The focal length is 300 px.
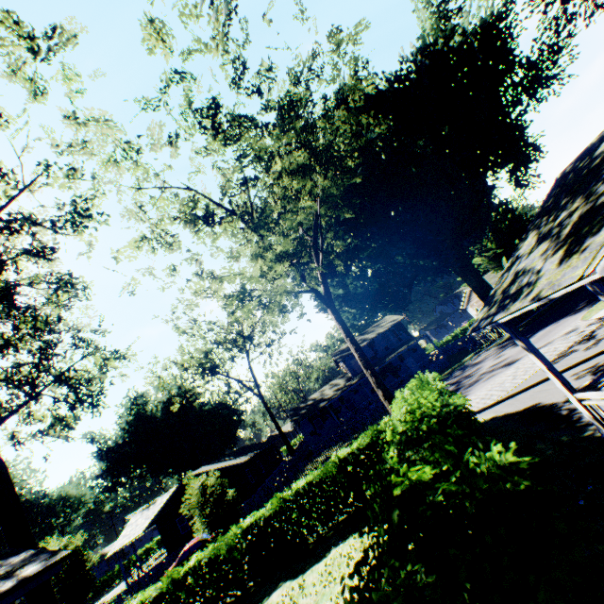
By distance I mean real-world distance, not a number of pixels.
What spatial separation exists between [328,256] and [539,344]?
21.4 m

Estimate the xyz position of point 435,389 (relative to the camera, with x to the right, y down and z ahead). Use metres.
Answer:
(3.65, 2.39, 8.27)

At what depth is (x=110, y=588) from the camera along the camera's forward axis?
5306cm

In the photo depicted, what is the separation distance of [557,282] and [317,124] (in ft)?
39.5

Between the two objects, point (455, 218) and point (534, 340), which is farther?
point (455, 218)

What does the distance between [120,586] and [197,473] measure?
31933 mm

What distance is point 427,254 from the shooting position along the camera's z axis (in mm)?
31125

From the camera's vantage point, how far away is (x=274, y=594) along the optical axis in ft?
35.3

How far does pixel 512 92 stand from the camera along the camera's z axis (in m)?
26.1

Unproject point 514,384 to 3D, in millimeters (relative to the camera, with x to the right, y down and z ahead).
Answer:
(10356, 4018, 14695)

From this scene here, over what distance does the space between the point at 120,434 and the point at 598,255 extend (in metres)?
67.2

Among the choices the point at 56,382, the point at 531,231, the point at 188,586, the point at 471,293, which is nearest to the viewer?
the point at 531,231

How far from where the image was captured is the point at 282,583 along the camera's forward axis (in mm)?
11078

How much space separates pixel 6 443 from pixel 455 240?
3932 centimetres

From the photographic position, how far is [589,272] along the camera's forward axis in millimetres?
4355

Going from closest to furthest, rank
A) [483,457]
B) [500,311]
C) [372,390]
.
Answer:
[483,457]
[500,311]
[372,390]

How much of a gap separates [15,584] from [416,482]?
4.50m

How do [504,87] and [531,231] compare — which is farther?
[504,87]

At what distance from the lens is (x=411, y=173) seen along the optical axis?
29.3 metres

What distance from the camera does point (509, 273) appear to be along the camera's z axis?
27.2 ft

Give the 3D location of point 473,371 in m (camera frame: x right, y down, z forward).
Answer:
(13.55, 5.49, 23.89)

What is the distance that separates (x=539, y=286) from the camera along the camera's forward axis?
580cm
